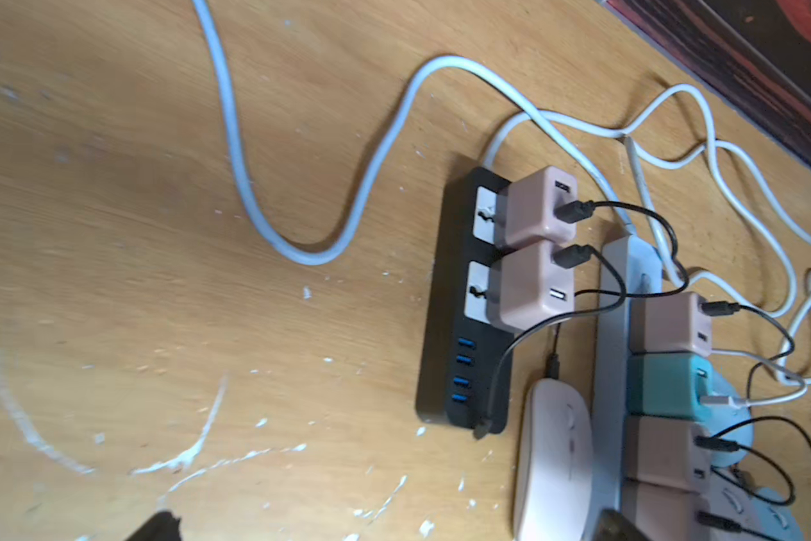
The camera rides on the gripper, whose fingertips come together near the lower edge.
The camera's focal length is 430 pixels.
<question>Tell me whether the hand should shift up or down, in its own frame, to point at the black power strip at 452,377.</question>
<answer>down</answer>
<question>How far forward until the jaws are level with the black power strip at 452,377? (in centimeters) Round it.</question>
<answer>14</answer>
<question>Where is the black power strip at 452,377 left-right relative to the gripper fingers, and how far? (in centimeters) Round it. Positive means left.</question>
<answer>-4</answer>
